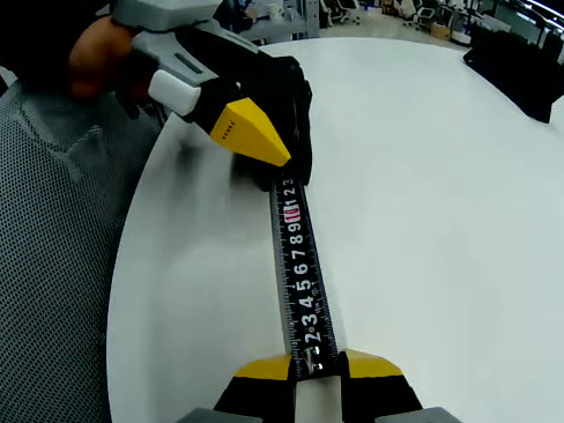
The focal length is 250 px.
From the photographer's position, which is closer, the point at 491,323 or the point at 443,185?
the point at 491,323

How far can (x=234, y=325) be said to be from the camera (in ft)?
0.436

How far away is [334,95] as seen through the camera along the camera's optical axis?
0.263m

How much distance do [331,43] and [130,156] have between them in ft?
1.362

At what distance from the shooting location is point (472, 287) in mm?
118

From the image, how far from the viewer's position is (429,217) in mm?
153

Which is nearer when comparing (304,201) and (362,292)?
(362,292)

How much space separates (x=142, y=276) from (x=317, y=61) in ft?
1.229

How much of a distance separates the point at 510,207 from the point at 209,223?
254 millimetres

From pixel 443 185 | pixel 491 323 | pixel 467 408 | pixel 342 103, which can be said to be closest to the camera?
pixel 467 408

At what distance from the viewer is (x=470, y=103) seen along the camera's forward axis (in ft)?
0.796

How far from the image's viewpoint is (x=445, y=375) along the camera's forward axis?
0.092m

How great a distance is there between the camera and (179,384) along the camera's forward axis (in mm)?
114

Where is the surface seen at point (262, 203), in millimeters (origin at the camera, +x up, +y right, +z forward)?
(6, -14, 182)

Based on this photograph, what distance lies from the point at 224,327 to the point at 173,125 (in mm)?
259

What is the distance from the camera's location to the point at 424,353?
103 millimetres

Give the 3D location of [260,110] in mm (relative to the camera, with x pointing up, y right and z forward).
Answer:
(62, -14, 140)

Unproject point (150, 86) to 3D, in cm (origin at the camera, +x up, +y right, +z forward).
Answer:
(7.9, -8.3, 12.2)

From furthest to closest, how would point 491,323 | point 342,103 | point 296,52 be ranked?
point 296,52
point 342,103
point 491,323

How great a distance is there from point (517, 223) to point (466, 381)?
0.140 metres

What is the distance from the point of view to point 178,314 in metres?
0.141

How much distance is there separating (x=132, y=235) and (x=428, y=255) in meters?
0.235
